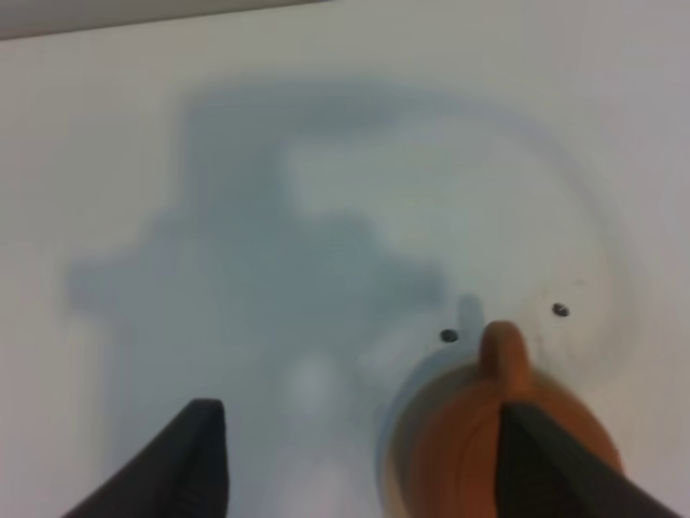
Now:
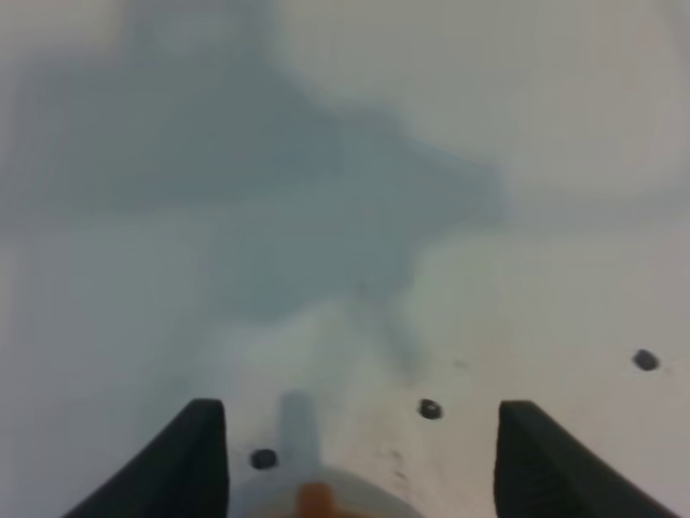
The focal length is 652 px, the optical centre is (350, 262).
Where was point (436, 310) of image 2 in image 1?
[560, 247]
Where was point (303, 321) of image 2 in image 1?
[471, 251]
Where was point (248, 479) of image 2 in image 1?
[440, 348]
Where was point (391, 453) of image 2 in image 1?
[535, 337]
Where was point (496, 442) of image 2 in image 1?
on the gripper
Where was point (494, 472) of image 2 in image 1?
on the gripper
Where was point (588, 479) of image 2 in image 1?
on the gripper
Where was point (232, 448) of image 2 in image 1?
on the gripper
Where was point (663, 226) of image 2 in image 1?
out of view
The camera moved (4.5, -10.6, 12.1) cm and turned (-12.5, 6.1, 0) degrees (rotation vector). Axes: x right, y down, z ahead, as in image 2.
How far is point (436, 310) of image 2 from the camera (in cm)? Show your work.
Same point in image 1: (560, 247)
Lens distortion: small
Without the rotation = (560, 247) rotated by (12.5, -6.1, 0) degrees = (490, 104)
Shift in y = 104 - 310 = -206 px
Pixels from centre = 104 - 262 = -158 px
Depth = (focal length × move down - pixels from centre × move ahead) / shift = (652 × (-10.6) - (-158) × 12.1) / (-206) = (-6911.2 - (-1911.8)) / (-206) = -4999.4 / (-206) = 24.3 cm
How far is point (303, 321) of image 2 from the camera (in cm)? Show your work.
Same point in image 1: (471, 251)
Lens distortion: small
Without the rotation = (471, 251) rotated by (12.5, -6.1, 0) degrees = (402, 107)
Shift in y = 107 - 321 = -214 px
Pixels from centre = 107 - 262 = -155 px
Depth = (focal length × move down - pixels from centre × move ahead) / shift = (652 × (-10.6) - (-155) × 12.1) / (-214) = (-6911.2 - (-1875.5)) / (-214) = -5035.7 / (-214) = 23.5 cm
